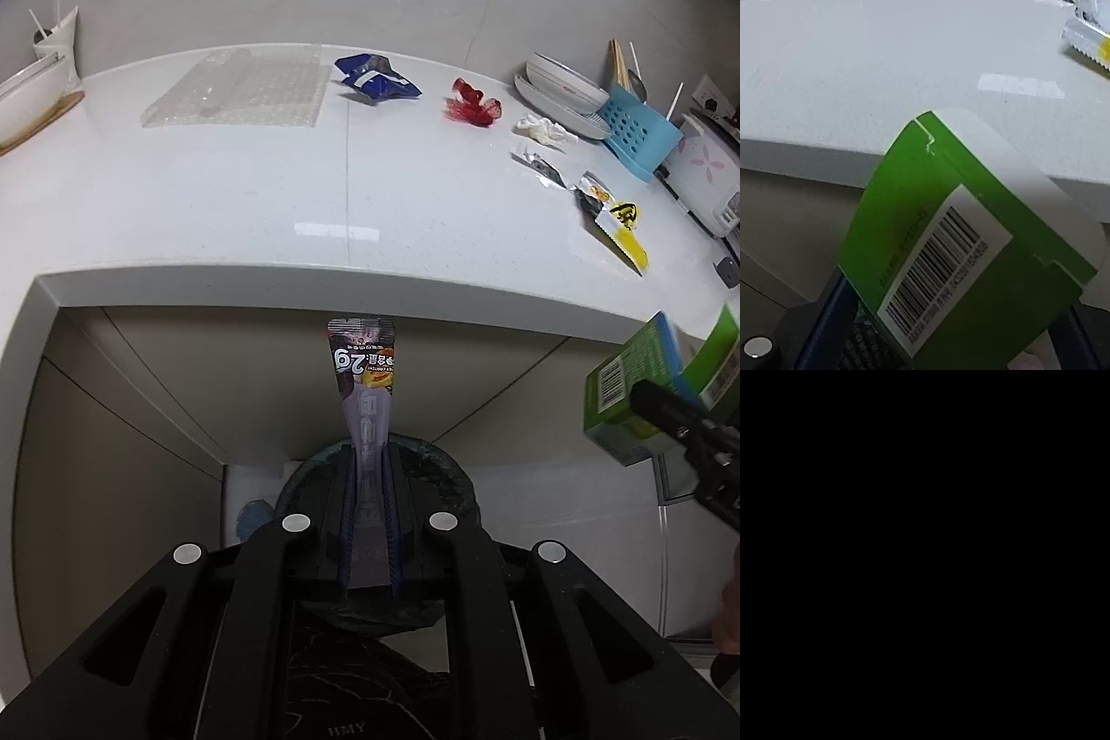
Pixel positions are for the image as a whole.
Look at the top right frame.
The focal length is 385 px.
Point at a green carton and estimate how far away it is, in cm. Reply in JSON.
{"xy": [962, 247], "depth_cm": 7.1}
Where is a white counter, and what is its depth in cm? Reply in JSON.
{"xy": [881, 35], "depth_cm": 24.6}
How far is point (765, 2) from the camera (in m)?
0.304
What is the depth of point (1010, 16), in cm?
24.6
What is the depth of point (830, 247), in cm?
39.2
